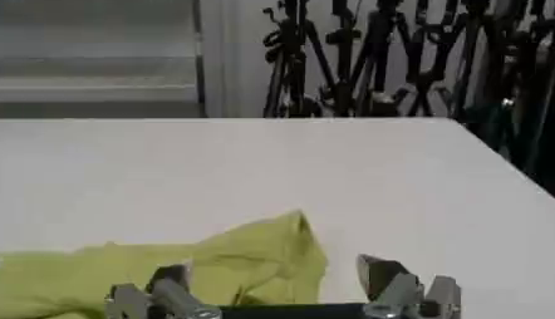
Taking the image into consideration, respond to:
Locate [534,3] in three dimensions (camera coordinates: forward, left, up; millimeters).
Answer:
(1402, -847, 514)

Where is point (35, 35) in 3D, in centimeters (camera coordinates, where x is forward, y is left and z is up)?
(141.9, 82.7, 42.2)

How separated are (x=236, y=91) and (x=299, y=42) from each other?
0.565 metres

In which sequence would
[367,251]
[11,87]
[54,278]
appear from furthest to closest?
1. [11,87]
2. [367,251]
3. [54,278]

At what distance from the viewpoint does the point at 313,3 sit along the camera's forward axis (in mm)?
1565

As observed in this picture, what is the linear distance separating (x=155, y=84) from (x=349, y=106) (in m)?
0.571

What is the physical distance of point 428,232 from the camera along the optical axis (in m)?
0.390

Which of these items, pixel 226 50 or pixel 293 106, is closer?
pixel 293 106

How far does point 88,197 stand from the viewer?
1.469 ft

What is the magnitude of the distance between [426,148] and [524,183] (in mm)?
135

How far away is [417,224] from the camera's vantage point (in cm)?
40.4

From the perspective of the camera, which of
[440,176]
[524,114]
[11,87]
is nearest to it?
[440,176]

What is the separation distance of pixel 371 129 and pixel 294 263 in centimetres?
36.7

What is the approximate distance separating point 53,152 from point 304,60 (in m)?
0.731

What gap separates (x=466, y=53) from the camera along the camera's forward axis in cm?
124.1

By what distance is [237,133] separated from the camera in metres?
0.633

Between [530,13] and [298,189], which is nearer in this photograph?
[298,189]

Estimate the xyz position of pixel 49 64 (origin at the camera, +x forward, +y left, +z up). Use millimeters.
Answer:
(1368, 753, 312)

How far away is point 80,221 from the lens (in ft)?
1.326

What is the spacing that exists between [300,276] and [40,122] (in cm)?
56.0

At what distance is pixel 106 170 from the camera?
1.683 feet

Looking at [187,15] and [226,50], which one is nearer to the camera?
[187,15]

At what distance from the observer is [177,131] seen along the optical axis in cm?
64.4
